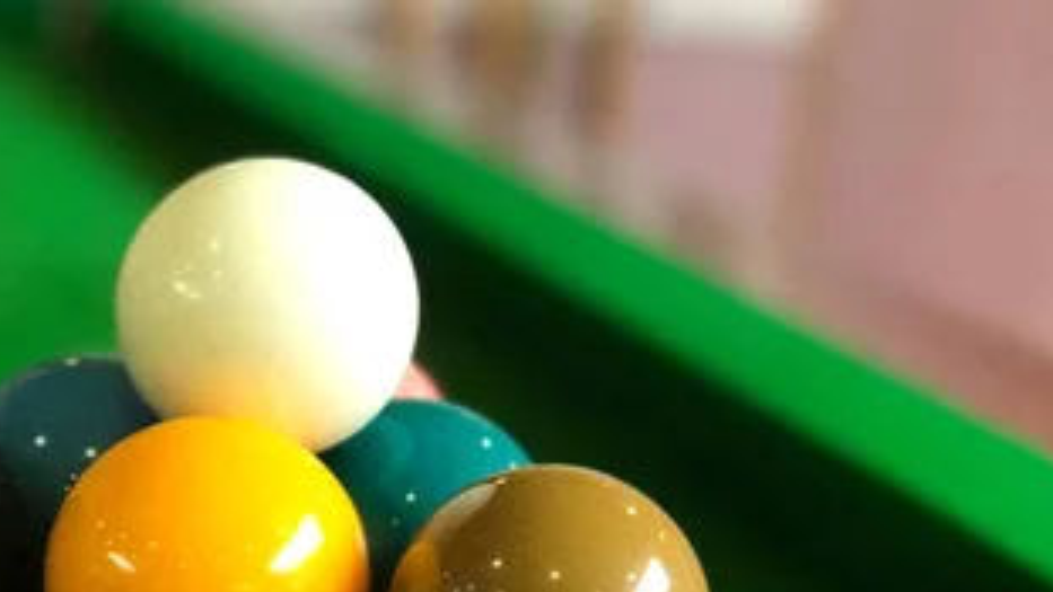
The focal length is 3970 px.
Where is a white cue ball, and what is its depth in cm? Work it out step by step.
Position in the image: (269, 302)
Edge pixels: (120, 272), (418, 329)
Size in pixels = sqrt((418 - 120)**2 + (329 - 272)**2) = 303 px
Real size ~ 5.4 cm
Distance = focal length * real size / size in pixels = 3970 * 5.4 / 303 = 70.8 cm
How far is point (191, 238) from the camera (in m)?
0.704
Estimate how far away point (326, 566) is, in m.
0.669
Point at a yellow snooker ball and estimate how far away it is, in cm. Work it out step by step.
Position in the image: (208, 576)
Edge pixels: (49, 573), (370, 580)
Size in pixels = sqrt((370 - 49)**2 + (580 - 573)**2) = 321 px
Real size ~ 5.4 cm
Distance = focal length * real size / size in pixels = 3970 * 5.4 / 321 = 66.8 cm
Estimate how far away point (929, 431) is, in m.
0.853
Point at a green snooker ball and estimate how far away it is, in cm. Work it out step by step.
Position in the image: (414, 471)
Edge pixels: (360, 515), (482, 417)
Size in pixels = sqrt((482 - 360)**2 + (515 - 417)**2) = 156 px
Real size ~ 2.8 cm
Distance = focal length * real size / size in pixels = 3970 * 2.8 / 156 = 71.3 cm
